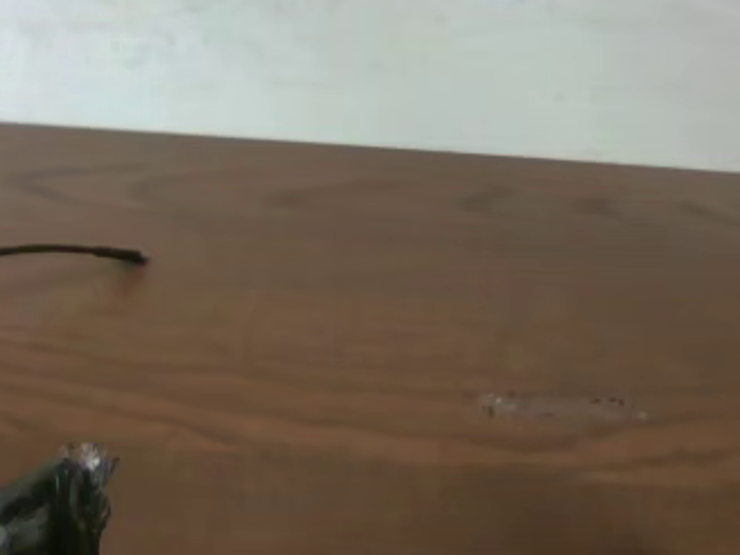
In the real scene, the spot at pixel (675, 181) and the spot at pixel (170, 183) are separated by 15 inches, point to point.
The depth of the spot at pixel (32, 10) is 24 inches.
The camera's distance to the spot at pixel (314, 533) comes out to 12 inches.
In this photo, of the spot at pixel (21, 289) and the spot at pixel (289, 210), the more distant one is the spot at pixel (289, 210).
